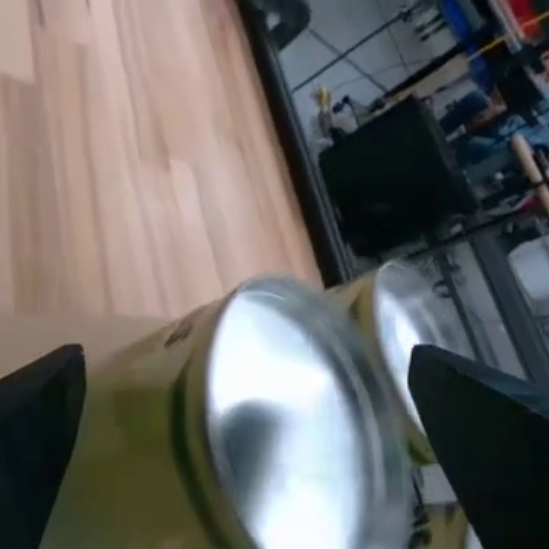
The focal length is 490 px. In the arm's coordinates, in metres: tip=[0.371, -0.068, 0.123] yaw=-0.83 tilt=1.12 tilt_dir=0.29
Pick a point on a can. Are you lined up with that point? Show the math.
Can: at (240, 450)
Going straight down, the gripper lands at: (257, 361)
Error right in the image: about -0.008 m
Error up in the image: about -0.020 m
Image right, in the arm's axes = (cos(yaw), sin(yaw)) = (cos(-0.83), sin(-0.83)) = (0.675, -0.738)
Image up, in the arm's axes = (-sin(yaw), cos(yaw)) = (0.738, 0.675)
Move = error right * image right + error up * image up = -0.008 * (0.675, -0.738) + (-0.020) * (0.738, 0.675) = (-0.020, -0.008) m
Goal = tip + move = (0.371, -0.068) + (-0.020, -0.008) = (0.351, -0.076) m
Length of the move = sqrt((-0.020)^2 + (-0.008)^2) = 0.022 m
Lined up (within 0.02 m)? 0.022 >= 0.02, so no
